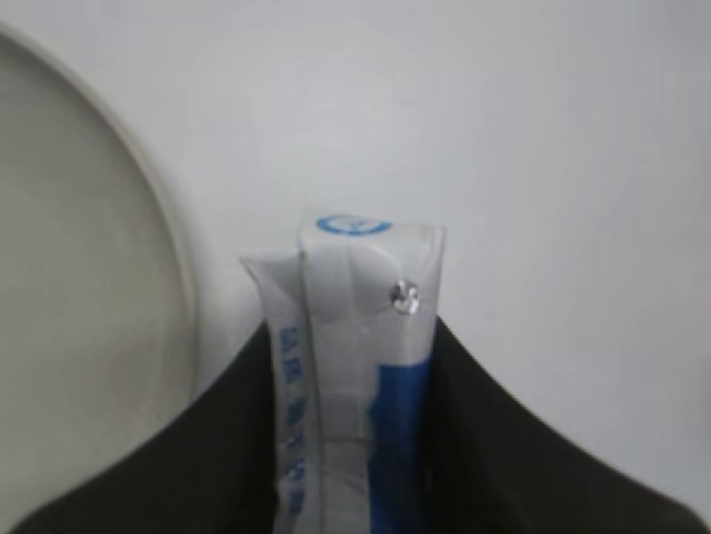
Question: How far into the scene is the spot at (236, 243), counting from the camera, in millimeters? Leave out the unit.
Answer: 185

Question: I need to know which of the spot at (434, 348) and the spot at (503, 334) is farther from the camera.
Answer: spot at (503, 334)

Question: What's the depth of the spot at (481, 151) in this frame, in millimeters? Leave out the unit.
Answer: 189

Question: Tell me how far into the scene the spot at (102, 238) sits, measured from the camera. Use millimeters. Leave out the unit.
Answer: 183

